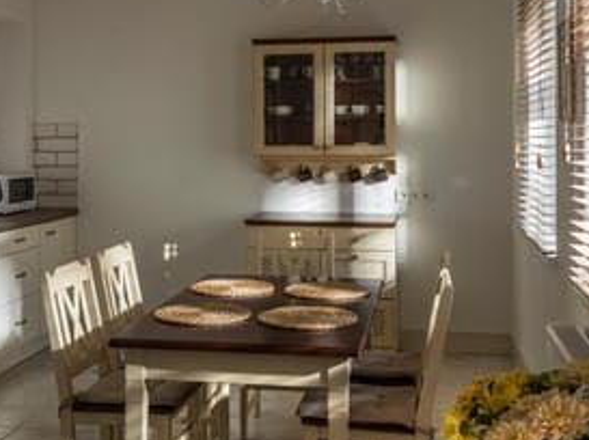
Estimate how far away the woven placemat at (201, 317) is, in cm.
357.7
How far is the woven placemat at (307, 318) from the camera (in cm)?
351.9
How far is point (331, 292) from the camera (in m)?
4.094
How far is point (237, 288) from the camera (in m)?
4.180
